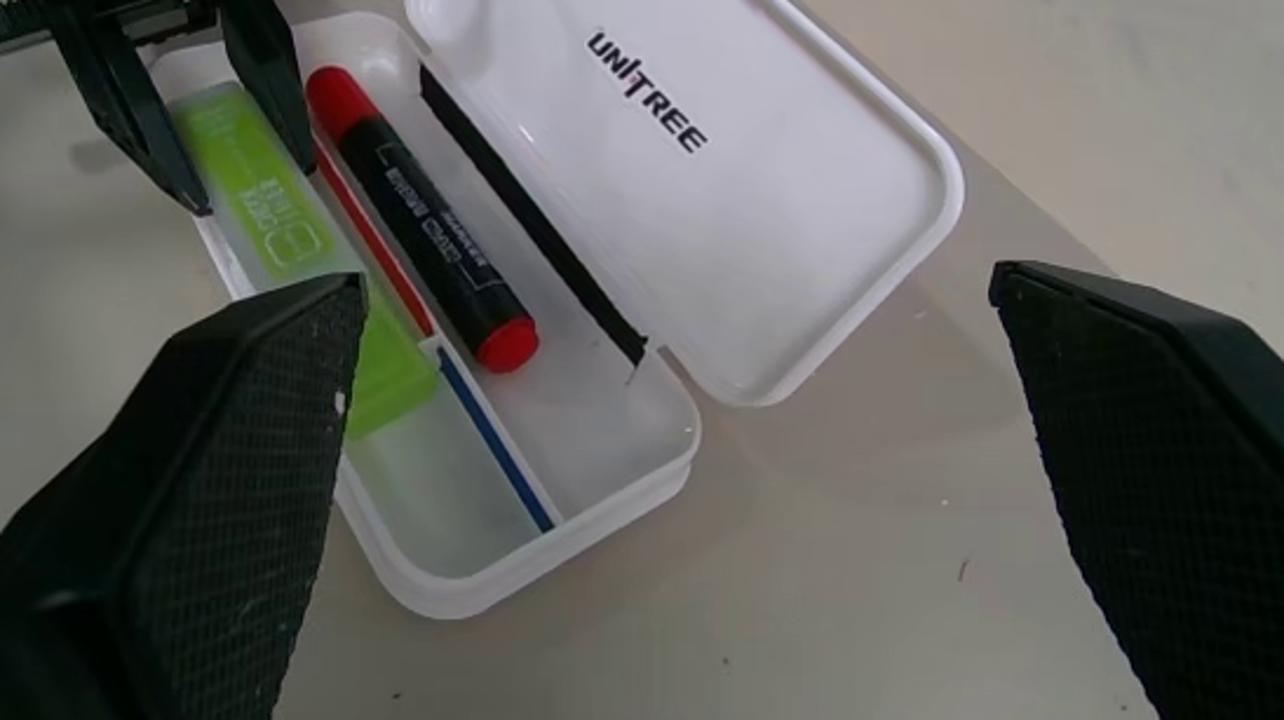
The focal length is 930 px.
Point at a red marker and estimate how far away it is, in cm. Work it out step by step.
Position in the image: (494, 324)
Opposite edges: (394, 235), (444, 200)
Size in the image = sqrt((444 - 394)^2 + (235 - 200)^2) = 61 px
Physical size: about 1.6 cm
Distance = focal length * physical size / size in the image = 930 * 1.6 / 61 = 24.4 cm
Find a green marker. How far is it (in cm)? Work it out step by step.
Position in the image: (275, 223)
Opposite edges: (251, 284), (336, 230)
Size in the image = sqrt((336 - 251)^2 + (284 - 230)^2) = 101 px
Physical size: about 2.5 cm
Distance = focal length * physical size / size in the image = 930 * 2.5 / 101 = 23.0 cm
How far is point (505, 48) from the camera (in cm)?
26.8
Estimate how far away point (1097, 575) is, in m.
0.081
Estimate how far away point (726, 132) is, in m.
0.221
